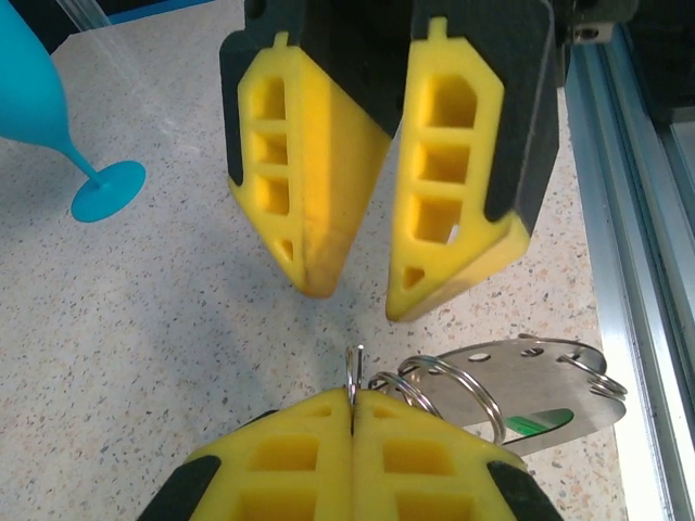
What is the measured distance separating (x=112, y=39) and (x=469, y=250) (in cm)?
72.8

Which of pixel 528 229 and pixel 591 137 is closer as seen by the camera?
pixel 528 229

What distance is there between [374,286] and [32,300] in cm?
27.4

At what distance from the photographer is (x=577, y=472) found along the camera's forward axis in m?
0.17

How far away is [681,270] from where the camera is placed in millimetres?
206

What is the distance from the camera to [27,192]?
42.7cm

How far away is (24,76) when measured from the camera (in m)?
0.28

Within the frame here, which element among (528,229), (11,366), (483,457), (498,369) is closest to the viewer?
(483,457)

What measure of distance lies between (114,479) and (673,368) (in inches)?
11.03

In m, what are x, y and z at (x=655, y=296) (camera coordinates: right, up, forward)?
(0.151, -0.018, 0.204)

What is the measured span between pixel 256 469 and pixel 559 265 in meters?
0.20

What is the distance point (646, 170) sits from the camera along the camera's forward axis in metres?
0.24

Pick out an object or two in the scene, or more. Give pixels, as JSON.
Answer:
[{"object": "small split ring", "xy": [355, 370]}, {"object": "keyring", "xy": [543, 394]}]

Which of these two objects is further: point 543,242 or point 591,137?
point 591,137

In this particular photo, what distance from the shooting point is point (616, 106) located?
0.917 ft

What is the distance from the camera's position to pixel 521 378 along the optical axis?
0.442 ft

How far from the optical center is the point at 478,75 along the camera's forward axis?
7.8 centimetres

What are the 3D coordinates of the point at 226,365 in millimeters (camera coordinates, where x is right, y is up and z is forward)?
(-70, -61, 245)
